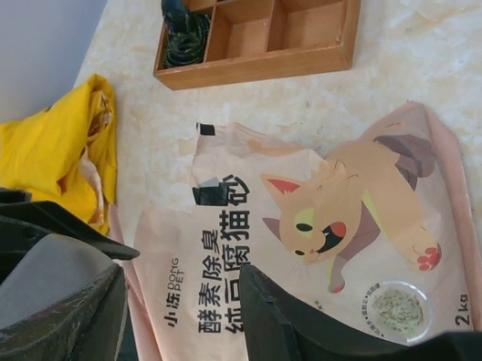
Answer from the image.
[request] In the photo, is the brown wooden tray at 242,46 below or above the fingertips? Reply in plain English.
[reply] In the photo, the brown wooden tray at 242,46 is above the fingertips.
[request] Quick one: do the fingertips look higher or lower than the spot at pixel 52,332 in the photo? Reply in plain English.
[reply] In the photo, the fingertips appear higher than the spot at pixel 52,332.
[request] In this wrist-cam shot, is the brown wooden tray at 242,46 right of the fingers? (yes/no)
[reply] Yes.
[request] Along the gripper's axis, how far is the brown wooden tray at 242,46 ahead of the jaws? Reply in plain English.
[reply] Roughly 41.8 centimeters.
